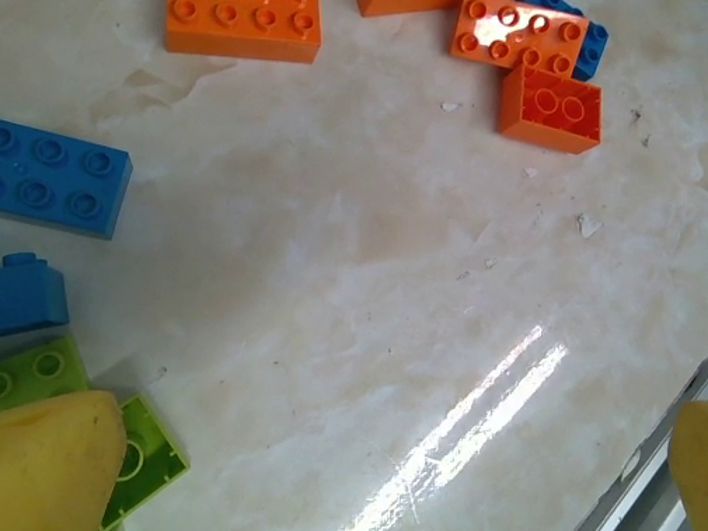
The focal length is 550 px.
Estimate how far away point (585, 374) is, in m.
0.273
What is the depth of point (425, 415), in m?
0.242
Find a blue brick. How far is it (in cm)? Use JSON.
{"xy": [24, 173], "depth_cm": 19.1}
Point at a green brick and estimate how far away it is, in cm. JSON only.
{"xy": [45, 371], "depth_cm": 18.9}
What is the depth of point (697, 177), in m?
0.327
